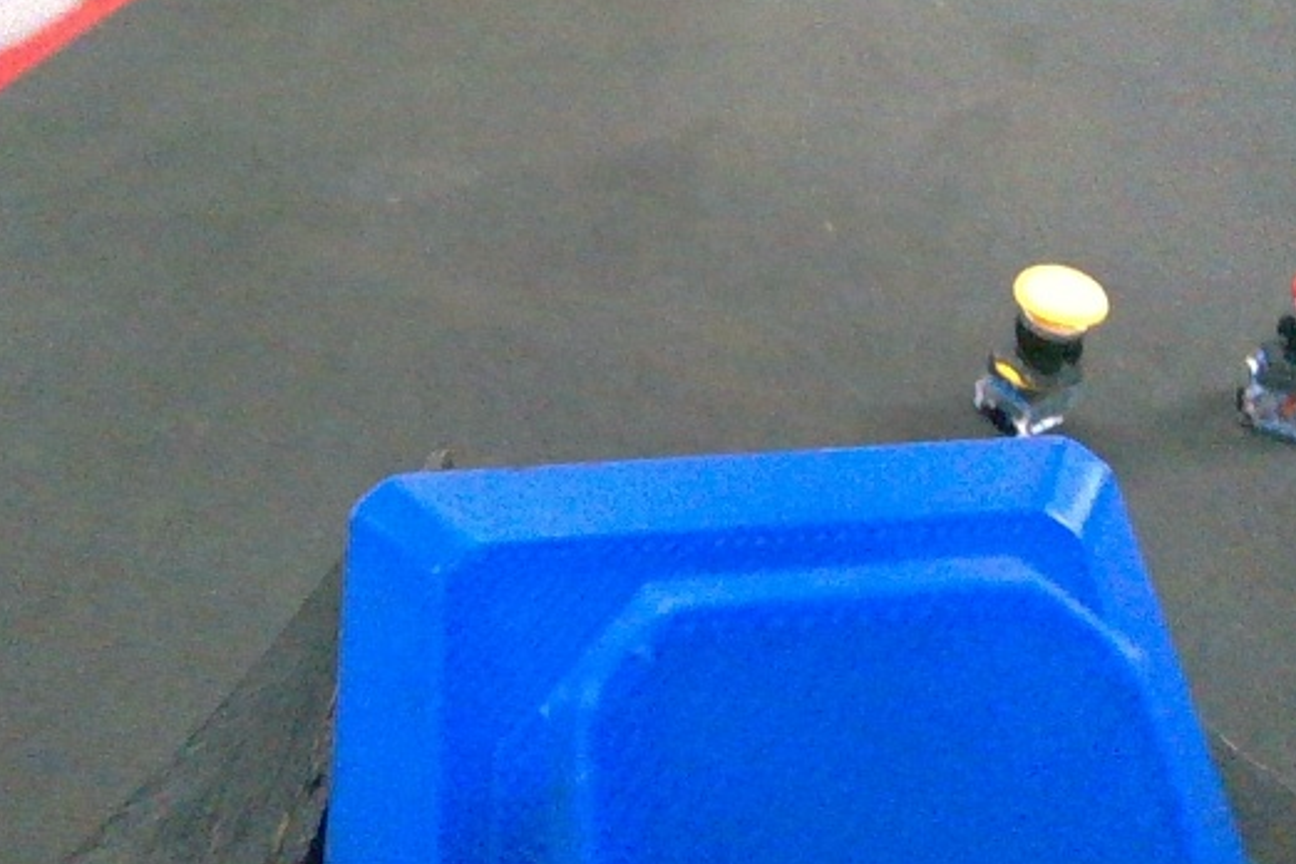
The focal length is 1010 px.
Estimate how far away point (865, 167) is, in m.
0.72
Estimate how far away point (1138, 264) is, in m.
0.62
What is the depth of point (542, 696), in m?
0.06
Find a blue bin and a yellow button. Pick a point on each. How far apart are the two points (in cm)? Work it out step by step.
Blue bin: at (870, 656), depth: about 5.9 cm
Yellow button: at (1063, 301), depth: about 45.2 cm
Difference across the image: about 19.6 cm
Depth difference = 45.2 - 5.9 = 39.3 cm
Total distance = sqrt(difference across the image^2 + depth difference^2) = sqrt(19.6^2 + 39.3^2) = 43.9 cm
